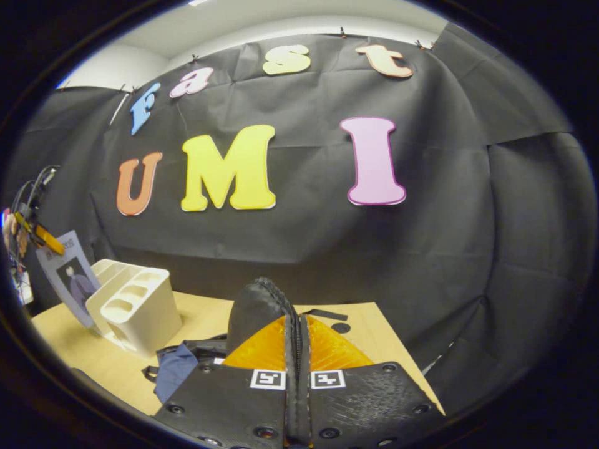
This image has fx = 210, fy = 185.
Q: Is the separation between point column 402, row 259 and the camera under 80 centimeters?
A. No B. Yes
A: B
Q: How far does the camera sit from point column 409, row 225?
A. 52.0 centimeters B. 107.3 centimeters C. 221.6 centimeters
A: A
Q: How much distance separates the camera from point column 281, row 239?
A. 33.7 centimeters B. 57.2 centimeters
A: B
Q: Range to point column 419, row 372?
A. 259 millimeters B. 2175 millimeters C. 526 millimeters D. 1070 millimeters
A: A
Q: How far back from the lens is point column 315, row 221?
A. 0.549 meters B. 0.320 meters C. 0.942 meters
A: A
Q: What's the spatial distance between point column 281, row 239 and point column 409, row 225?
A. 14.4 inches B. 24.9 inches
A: A
